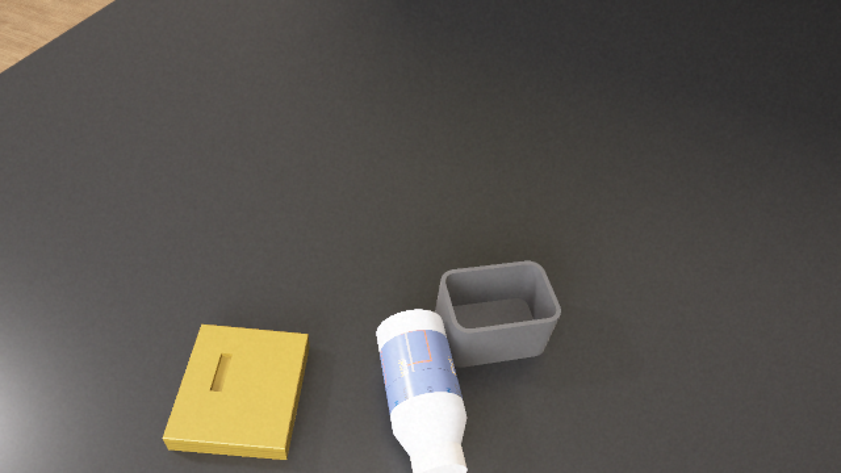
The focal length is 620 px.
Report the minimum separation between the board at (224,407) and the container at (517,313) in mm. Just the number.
89

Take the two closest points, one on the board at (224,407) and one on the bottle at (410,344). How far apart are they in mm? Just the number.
45

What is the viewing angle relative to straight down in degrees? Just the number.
41

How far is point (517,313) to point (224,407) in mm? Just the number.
208

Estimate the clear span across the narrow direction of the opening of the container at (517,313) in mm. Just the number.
44

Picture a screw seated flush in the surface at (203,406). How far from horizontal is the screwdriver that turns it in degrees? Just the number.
90

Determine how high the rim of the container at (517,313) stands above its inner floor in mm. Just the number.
40

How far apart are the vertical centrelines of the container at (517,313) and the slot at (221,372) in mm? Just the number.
181

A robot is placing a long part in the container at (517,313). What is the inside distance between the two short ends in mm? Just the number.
67

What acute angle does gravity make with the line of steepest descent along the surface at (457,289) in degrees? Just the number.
0

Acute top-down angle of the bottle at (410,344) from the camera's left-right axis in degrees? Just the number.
79

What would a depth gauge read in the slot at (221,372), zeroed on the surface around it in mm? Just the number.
4

